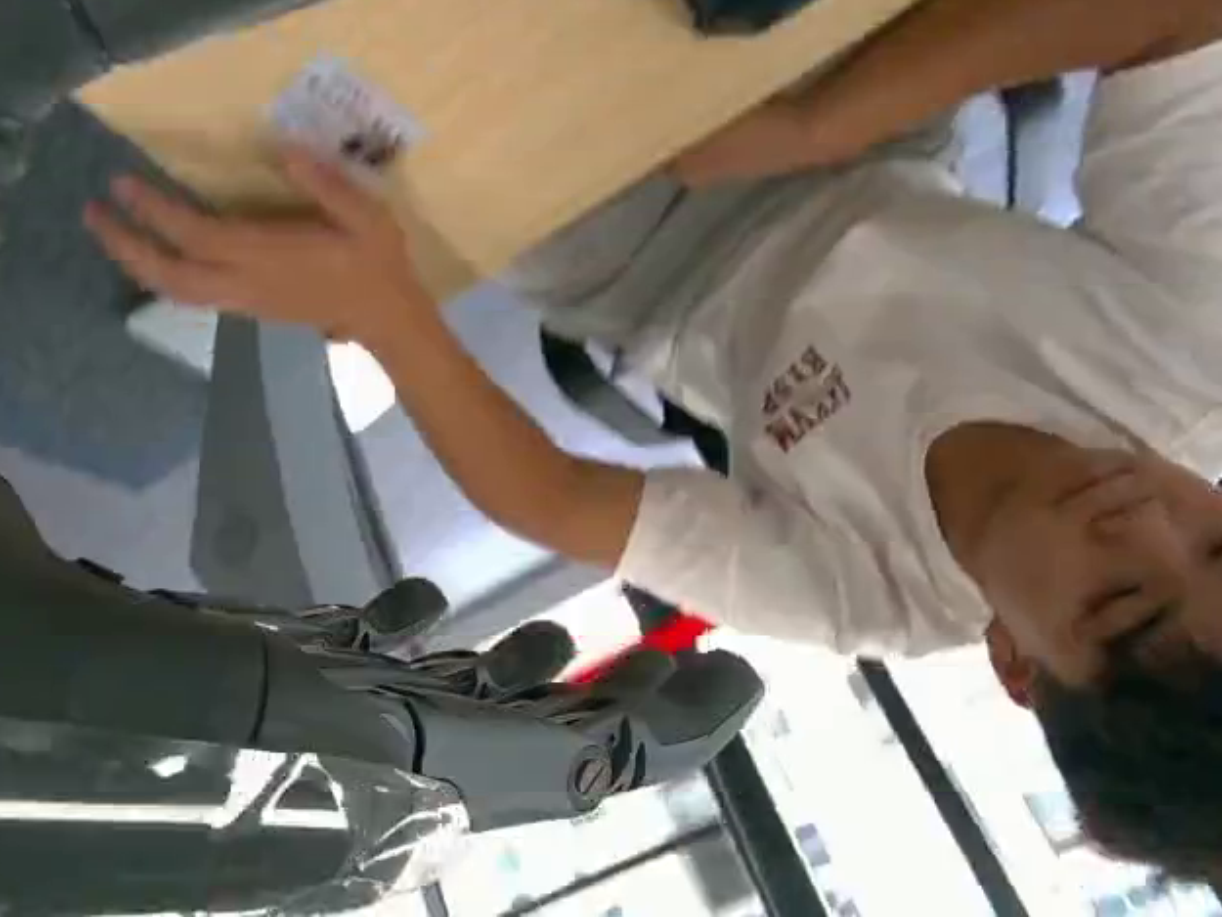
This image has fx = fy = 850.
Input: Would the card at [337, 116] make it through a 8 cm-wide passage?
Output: Yes.
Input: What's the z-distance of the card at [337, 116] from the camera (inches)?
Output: 18.6 in.
